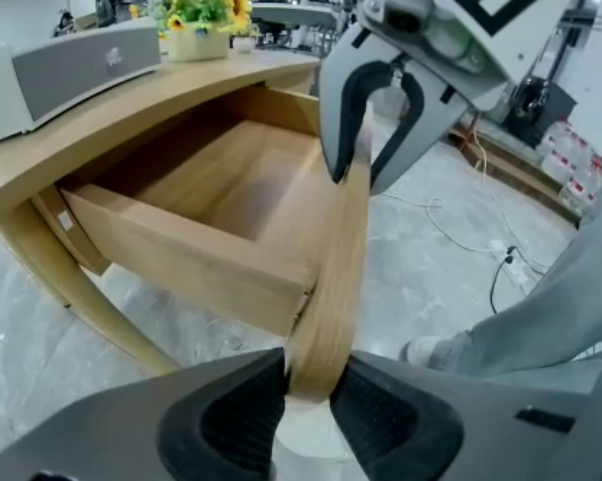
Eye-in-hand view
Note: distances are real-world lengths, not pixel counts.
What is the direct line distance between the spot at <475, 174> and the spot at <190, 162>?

Roughly 1788 millimeters.

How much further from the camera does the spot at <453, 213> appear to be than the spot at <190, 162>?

667 millimeters.

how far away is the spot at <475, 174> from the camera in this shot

The depth is 1292 millimeters.

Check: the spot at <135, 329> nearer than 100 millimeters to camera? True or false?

False

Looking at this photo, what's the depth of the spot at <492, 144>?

Its depth is about 1431 millimeters.

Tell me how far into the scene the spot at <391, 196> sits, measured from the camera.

Estimated at 908 millimeters.

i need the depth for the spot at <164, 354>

It's roughly 303 millimeters from the lens.

